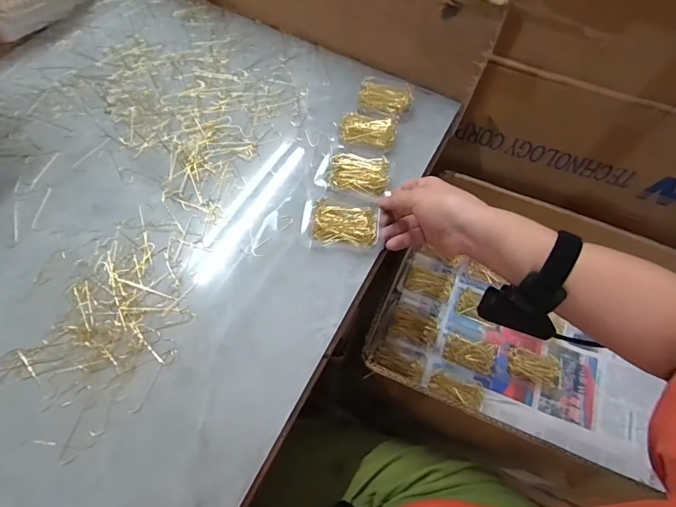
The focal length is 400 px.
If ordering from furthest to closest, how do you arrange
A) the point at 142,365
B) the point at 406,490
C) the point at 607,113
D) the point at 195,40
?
the point at 195,40 > the point at 607,113 > the point at 406,490 > the point at 142,365

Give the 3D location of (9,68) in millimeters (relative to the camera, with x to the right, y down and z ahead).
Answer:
(-463, -261, 563)

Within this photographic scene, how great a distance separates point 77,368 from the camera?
0.38 m

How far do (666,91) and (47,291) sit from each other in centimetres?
79.7

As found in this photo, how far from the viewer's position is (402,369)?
577 mm

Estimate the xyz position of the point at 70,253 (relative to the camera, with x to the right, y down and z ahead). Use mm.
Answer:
(-289, 0, 433)

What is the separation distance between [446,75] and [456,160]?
0.18m

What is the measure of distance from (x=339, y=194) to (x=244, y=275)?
143 millimetres

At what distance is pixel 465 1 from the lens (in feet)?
1.55

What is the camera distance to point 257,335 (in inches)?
15.88

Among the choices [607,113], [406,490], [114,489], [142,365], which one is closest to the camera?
[114,489]

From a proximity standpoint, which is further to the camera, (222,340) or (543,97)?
(543,97)

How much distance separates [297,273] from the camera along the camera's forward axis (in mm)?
436

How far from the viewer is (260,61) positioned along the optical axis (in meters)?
0.60

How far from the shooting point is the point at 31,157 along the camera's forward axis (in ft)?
1.61

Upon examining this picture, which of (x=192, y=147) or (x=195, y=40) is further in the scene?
(x=195, y=40)

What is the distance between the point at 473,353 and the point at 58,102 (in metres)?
0.68

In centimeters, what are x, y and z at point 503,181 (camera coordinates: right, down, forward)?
(29.6, -12.8, 71.3)

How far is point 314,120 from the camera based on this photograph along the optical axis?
1.775 feet

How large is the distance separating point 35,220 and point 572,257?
554mm

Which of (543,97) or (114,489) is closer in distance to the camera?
(114,489)

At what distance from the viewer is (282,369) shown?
1.275 feet

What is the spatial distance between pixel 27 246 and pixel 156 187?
147 millimetres
